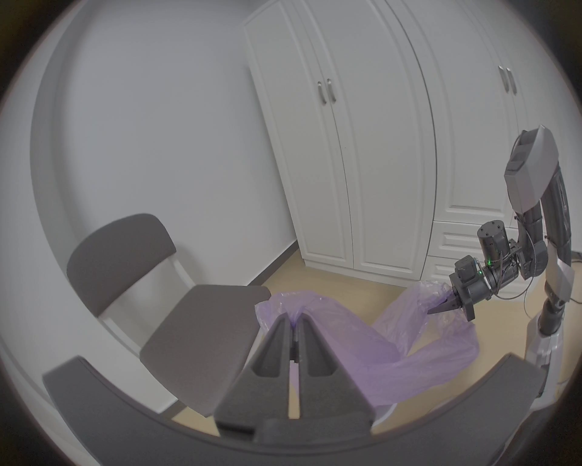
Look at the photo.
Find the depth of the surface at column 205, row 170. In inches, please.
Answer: Depth: 30.0 in.
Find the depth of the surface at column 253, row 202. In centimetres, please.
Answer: I'd estimate 104.5 cm.
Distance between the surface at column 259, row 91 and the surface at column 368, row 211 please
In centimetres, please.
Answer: Roughly 88.9 cm.
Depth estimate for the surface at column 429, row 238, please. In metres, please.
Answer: Somewhere near 0.579 m.
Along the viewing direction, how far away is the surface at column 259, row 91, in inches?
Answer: I'd say 27.0 in.
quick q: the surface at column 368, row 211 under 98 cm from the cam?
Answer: yes
